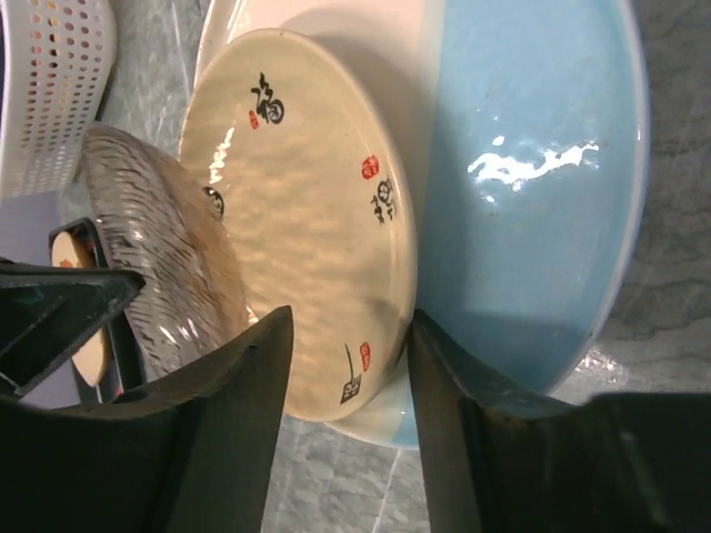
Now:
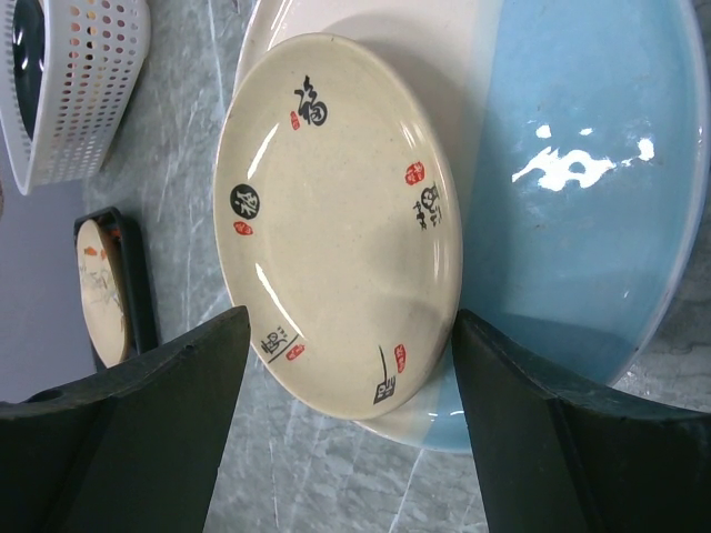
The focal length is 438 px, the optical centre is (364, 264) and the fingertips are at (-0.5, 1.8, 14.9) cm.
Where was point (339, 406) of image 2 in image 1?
[308, 408]
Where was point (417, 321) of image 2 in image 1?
[379, 319]
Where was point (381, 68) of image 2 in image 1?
[330, 62]
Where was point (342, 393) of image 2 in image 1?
[312, 394]
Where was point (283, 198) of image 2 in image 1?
[247, 198]
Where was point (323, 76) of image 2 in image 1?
[278, 72]
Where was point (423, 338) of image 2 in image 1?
[385, 335]
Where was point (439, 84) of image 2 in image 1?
[391, 77]
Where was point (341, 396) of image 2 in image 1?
[311, 398]
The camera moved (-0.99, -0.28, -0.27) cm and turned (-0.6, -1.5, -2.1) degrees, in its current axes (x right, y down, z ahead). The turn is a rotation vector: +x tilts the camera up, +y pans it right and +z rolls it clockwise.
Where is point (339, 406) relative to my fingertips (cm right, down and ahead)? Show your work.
In image 1: (308, 408)
Lens distortion: small
With the camera's turn undone = (308, 408) rotated by (0.6, 1.5, 2.1) degrees = (315, 401)
Disparity in x = 315 − 339 = -24 px
Pixels from centre = 315 − 364 = -49 px
Depth = (focal length × move right − pixels from centre × move ahead) ÷ disparity = (438 × (-0.99) − (-49) × (-0.27)) ÷ (-24) = (-433.62 − 13.23) ÷ (-24) = -446.85 ÷ (-24) = 18.6 cm
Right of the camera = (x − centre x) × depth ÷ focal length = (339 − 364) × 18.6 ÷ 438 = -1.1 cm
Down from the camera = (y − centre y) × depth ÷ focal length = (406 − 264) × 18.6 ÷ 438 = 6.0 cm
Offset = (right, down, depth) − fingertips = (-1.1, 6.0, 18.6) − (-0.5, 1.8, 14.9) = (-0.6, 4.2, 3.7) cm
If I closed now, would that point be between the fingertips? no
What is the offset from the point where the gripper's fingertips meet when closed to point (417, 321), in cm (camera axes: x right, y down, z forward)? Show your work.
In image 1: (379, 319)
Lens distortion: small
With the camera's turn undone = (379, 319) rotated by (0.6, 1.5, 2.1) degrees = (389, 315)
Disparity in x = 389 − 417 = -28 px
Pixels from centre = 389 − 364 = 25 px
Depth = (focal length × move right − pixels from centre × move ahead) ÷ disparity = (438 × (-0.99) − 25 × (-0.27)) ÷ (-28) = (-433.62 − (-6.75)) ÷ (-28) = -426.87 ÷ (-28) = 15.2 cm
Right of the camera = (x − centre x) × depth ÷ focal length = (417 − 364) × 15.2 ÷ 438 = 1.8 cm
Down from the camera = (y − centre y) × depth ÷ focal length = (321 − 264) × 15.2 ÷ 438 = 2.0 cm
Offset = (right, down, depth) − fingertips = (1.8, 2.0, 15.2) − (-0.5, 1.8, 14.9) = (2.3, 0.2, 0.3) cm
If I closed now, would that point be between the fingertips? maybe
